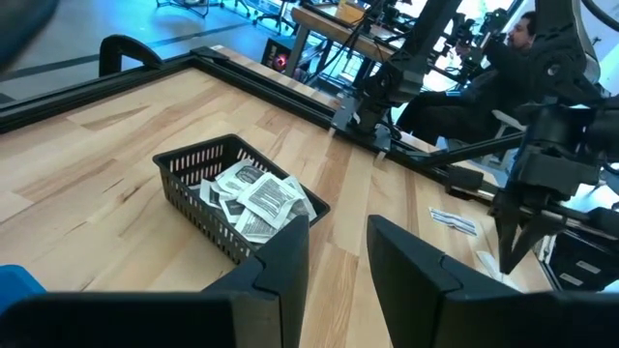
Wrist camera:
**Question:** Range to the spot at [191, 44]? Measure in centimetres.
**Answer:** 317.9 centimeters

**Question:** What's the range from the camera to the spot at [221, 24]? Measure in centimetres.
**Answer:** 415.7 centimeters

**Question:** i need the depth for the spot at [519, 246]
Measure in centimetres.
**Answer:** 35.6 centimeters

